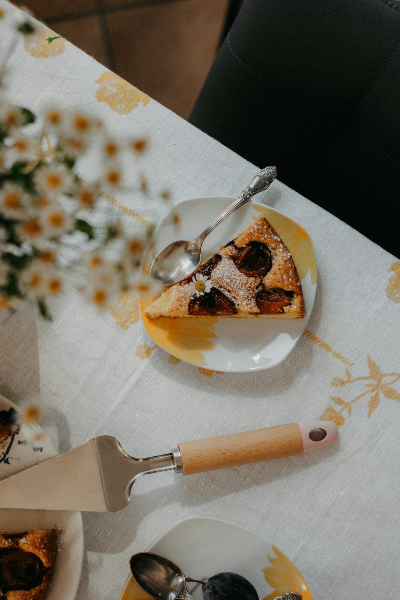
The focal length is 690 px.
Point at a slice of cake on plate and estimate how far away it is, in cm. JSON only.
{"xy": [239, 281], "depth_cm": 62.3}
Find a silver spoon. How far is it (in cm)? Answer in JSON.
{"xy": [191, 249], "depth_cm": 63.1}
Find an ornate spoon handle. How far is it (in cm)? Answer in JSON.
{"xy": [241, 200], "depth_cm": 62.6}
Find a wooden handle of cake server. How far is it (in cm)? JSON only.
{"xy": [255, 446], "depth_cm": 60.7}
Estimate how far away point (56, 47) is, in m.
0.648
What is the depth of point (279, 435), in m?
0.609
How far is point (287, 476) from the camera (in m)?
0.622
